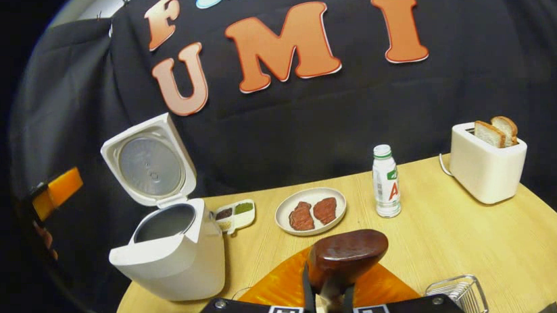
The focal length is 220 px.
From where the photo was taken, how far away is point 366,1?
51.9cm

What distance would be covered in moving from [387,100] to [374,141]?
0.186 metres

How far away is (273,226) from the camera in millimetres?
600

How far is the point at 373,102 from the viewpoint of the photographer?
2.237 feet

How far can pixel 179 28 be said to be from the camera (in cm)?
64.7

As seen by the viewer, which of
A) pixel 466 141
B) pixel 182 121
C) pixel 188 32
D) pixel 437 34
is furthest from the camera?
pixel 182 121

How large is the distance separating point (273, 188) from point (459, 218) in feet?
2.384

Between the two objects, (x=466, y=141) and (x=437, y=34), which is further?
(x=437, y=34)

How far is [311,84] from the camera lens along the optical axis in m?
0.704

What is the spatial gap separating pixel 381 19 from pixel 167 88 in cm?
86.2

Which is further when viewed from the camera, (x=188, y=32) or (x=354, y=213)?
(x=188, y=32)

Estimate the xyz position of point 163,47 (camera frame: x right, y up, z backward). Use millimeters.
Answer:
(-503, 484, -689)

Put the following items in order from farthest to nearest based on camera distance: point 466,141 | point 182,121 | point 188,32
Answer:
point 182,121 → point 188,32 → point 466,141

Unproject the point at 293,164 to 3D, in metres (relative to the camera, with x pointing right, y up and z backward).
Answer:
(0.057, -0.035, -0.863)

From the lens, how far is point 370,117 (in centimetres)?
70.8

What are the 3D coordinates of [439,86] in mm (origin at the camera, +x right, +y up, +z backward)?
(566, 296, -583)

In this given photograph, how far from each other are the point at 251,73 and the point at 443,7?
79.3 centimetres

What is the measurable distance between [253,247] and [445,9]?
1.124 m

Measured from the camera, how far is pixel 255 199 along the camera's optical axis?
0.807 m

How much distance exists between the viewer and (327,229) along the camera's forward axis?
1.616 ft

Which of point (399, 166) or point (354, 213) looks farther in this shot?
point (399, 166)

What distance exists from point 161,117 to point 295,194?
46.7 centimetres

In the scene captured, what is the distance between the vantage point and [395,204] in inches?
17.35
